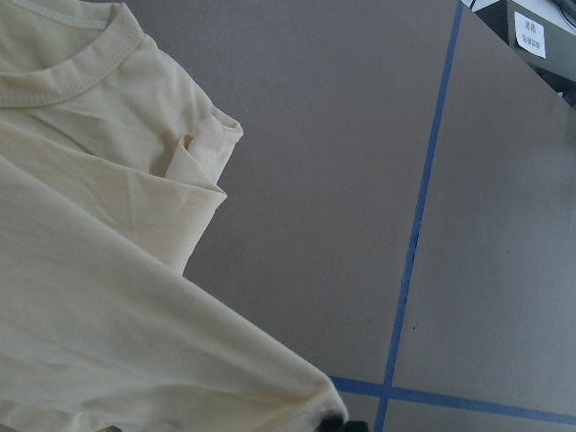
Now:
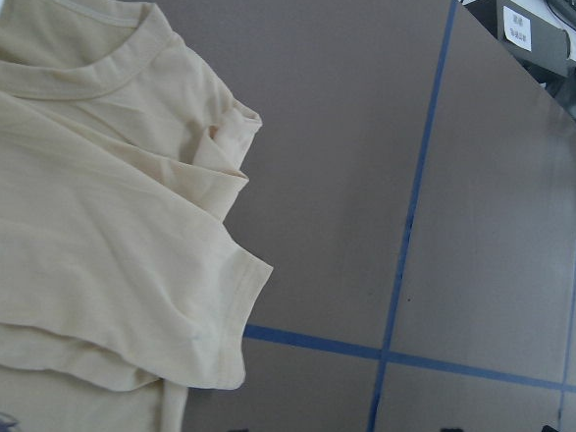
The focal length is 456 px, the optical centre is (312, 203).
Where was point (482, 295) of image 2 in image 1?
[497, 320]
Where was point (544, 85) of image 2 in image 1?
[561, 94]
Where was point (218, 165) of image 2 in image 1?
[193, 178]
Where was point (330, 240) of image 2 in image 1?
[324, 261]
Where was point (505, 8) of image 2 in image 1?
[517, 14]
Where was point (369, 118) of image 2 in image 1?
[368, 128]
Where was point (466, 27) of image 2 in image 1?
[474, 33]
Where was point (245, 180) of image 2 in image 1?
[223, 195]
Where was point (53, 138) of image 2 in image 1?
[2, 149]
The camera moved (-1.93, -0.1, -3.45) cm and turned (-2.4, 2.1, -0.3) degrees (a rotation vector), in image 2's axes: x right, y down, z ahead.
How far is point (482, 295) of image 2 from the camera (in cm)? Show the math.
Same point in image 1: (497, 320)
Lens distortion: small
With the camera's turn undone = (497, 320) rotated by (2.4, -2.1, 0.3) degrees = (476, 299)
Parallax in x = 476 - 482 = -6 px, too small to triangulate
Depth ≈ 53.7 cm
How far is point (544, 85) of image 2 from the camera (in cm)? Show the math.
Same point in image 1: (561, 94)
Lens distortion: small
With the camera's turn undone = (561, 94) rotated by (2.4, -2.1, 0.3) degrees = (543, 77)
Parallax in y = 77 - 85 = -8 px, too small to triangulate
Depth ≈ 78.2 cm
